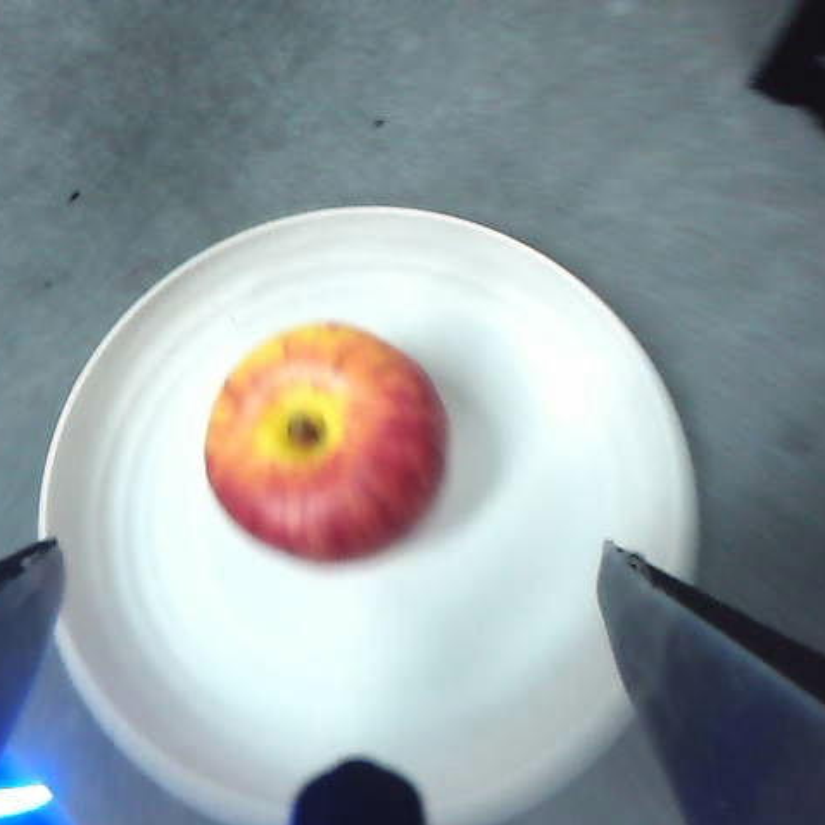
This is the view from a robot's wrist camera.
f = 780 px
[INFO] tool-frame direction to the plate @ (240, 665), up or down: down
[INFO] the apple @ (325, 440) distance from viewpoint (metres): 0.200
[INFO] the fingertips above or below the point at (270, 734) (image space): above
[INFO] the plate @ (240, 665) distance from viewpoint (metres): 0.246
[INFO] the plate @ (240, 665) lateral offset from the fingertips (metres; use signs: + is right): -0.034
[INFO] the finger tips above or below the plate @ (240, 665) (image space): above
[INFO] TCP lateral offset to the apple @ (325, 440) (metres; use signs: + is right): -0.006
